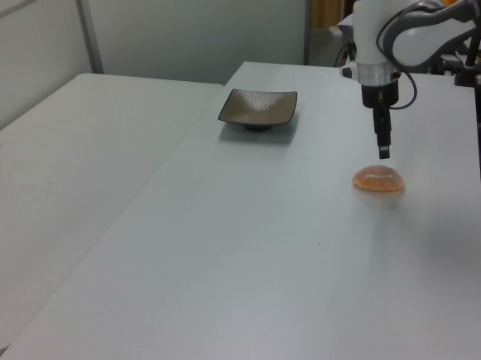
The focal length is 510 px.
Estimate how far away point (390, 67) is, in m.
1.02
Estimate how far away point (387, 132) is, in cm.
106.3
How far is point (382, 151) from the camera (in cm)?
110.7
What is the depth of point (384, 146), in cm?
109.8
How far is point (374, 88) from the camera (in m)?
1.06
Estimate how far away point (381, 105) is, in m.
1.07
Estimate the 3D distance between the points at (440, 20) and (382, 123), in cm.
25.2
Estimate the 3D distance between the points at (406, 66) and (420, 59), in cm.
2.7
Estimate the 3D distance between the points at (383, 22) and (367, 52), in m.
0.07
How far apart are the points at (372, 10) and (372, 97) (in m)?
0.18
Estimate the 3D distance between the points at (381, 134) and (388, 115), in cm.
5.8
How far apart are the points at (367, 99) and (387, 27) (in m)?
0.16
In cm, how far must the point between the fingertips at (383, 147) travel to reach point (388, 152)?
5.1
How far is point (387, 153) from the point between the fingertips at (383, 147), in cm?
5.8
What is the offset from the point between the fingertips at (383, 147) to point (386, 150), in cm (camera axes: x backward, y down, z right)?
5.8, 1.1, -1.4
